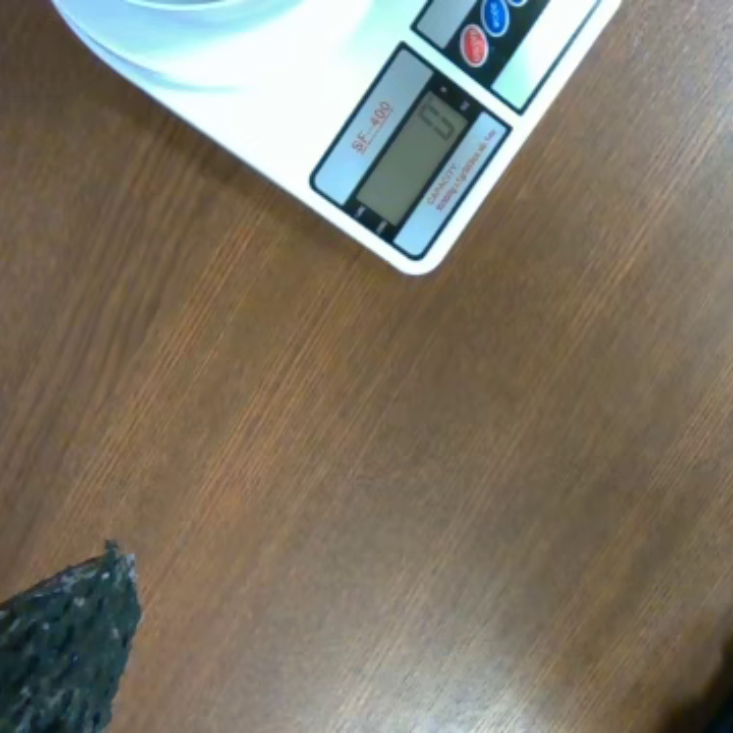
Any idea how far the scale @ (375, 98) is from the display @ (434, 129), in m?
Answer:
My estimate is 0.026 metres.
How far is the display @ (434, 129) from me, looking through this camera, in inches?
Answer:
Close to 10.6 inches.
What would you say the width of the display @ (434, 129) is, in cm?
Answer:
About 2.0 centimetres, judging by the image.
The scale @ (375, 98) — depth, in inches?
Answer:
Close to 10.3 inches.
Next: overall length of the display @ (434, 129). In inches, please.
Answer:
close to 2.0 inches
